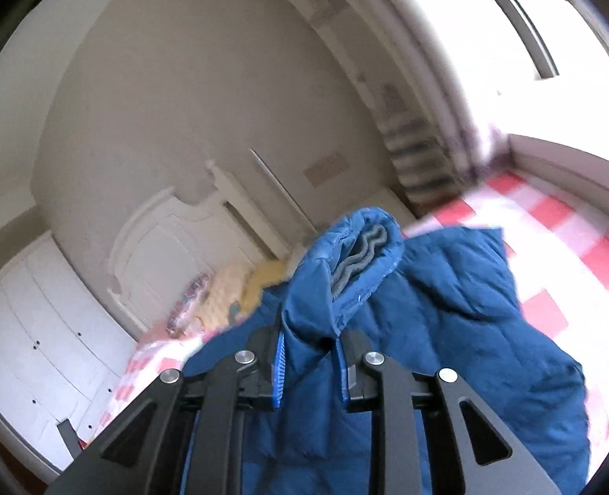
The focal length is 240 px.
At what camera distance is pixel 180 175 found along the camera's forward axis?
1118 millimetres

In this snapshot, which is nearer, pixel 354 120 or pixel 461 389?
pixel 461 389

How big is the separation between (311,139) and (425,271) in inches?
35.40

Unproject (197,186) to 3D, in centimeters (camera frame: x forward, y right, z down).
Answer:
(113.4, -53.9, -31.3)

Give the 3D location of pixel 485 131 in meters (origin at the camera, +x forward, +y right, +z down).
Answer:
(0.284, 0.293, -0.190)

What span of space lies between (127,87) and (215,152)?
30.59 inches

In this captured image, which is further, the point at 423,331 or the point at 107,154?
the point at 107,154

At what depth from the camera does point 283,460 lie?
6.35 inches

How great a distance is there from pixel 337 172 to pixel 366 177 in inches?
5.09

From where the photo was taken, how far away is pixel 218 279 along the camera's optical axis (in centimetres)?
118.7

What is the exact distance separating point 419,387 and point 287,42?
1.16 m

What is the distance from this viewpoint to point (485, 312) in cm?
15.4

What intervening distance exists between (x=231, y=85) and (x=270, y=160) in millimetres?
414

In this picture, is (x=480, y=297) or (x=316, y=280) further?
(x=480, y=297)

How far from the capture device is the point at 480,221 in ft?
0.93

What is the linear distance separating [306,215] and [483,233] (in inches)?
37.10

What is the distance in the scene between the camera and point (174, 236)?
4.149 ft

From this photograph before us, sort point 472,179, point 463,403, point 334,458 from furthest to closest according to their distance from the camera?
point 472,179
point 334,458
point 463,403

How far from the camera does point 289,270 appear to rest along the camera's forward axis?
3.300 feet

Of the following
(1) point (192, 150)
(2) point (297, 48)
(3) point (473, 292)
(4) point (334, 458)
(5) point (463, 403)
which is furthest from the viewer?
(1) point (192, 150)

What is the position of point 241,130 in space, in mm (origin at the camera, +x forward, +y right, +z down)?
(995, -281, -527)

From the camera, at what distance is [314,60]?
805 mm

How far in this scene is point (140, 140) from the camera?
41.30 inches
